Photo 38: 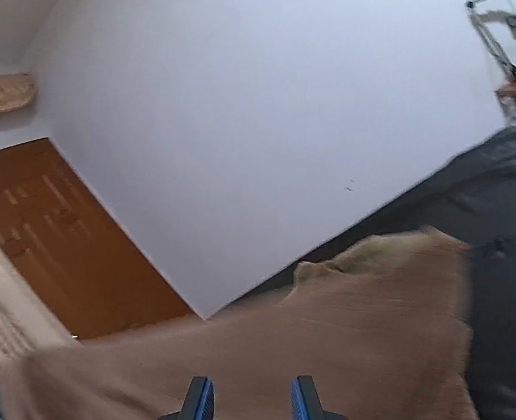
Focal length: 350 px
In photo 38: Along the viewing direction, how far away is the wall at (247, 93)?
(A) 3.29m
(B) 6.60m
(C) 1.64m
C
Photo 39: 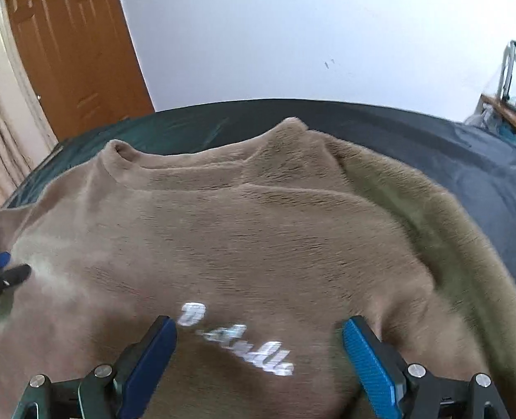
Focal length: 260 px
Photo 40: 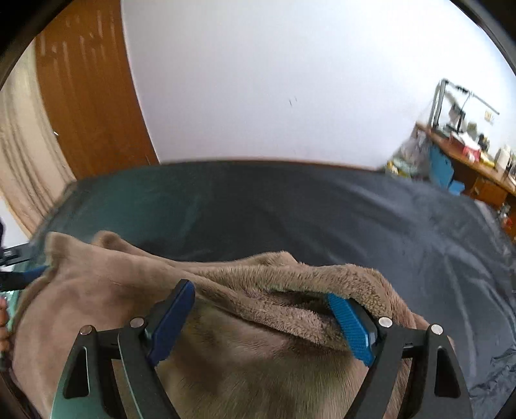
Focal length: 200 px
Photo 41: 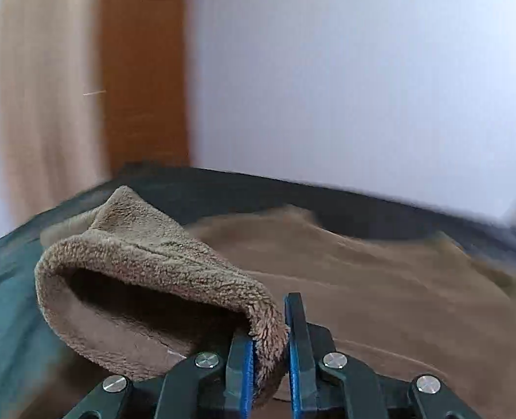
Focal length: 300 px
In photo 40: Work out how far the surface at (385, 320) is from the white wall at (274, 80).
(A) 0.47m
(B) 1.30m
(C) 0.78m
B
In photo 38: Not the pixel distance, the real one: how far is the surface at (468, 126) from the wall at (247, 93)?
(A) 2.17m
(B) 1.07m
B
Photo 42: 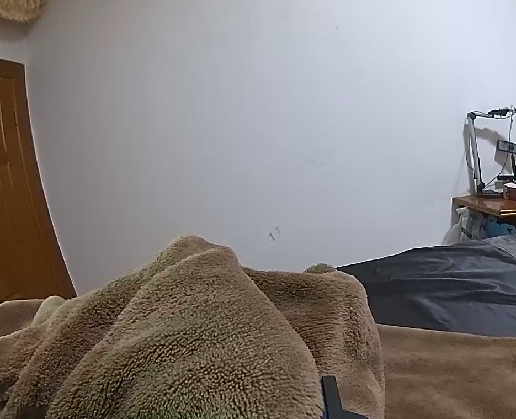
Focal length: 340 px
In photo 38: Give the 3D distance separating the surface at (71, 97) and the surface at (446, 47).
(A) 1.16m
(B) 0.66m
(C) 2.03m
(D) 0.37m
C
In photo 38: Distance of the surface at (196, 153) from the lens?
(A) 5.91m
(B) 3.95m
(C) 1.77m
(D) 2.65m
C
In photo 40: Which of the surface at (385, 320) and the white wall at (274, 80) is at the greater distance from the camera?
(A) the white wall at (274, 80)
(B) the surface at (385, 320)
A
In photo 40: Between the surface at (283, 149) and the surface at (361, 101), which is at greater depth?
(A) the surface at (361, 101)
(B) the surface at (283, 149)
B
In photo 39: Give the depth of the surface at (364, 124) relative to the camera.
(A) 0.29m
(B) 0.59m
A
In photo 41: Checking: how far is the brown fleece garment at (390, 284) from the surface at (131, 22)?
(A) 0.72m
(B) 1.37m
B
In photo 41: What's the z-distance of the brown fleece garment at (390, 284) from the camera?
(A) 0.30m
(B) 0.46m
A
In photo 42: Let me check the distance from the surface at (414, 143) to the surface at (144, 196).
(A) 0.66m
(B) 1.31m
B
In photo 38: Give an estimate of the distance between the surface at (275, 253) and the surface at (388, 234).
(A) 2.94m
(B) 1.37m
B
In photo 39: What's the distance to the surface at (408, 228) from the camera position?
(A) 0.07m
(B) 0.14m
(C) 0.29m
B
